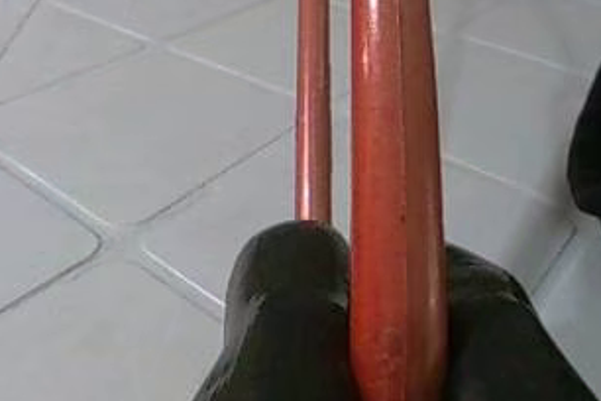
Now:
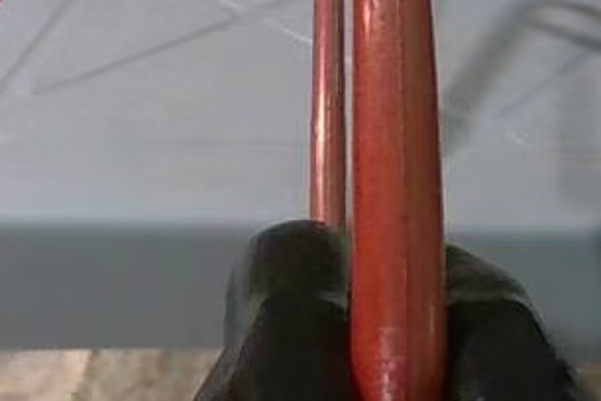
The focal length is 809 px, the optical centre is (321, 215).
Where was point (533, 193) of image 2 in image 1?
out of view
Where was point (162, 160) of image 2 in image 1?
out of view
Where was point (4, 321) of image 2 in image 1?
out of view
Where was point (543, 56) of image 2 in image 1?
hidden
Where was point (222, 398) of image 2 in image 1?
on the gripper
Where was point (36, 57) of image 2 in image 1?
out of view
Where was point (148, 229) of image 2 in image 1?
out of view
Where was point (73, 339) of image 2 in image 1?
out of view
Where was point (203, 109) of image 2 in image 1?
out of view
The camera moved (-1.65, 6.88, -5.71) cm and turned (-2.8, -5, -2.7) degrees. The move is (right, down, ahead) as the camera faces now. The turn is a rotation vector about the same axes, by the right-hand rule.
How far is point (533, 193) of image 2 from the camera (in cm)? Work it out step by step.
Match in image 1: out of view, so can't triangulate
Depth by eye ~ 18.6 cm
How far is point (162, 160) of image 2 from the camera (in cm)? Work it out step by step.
Match in image 1: out of view, so can't triangulate
Depth by eye ~ 19.4 cm
